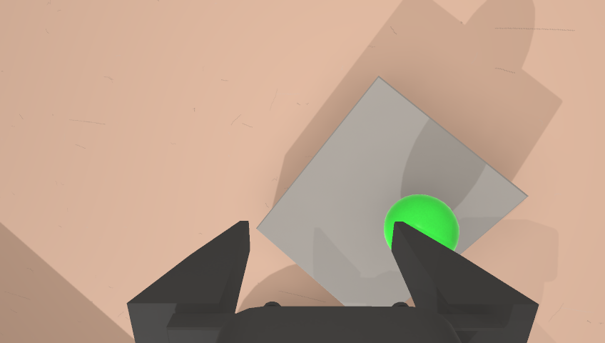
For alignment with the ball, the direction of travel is right.
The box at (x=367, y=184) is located 2.7 inches from the end effector's fingertips.
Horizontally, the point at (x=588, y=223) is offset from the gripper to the right.
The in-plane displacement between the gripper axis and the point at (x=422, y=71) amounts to 2.8 inches right and 2.7 inches up.
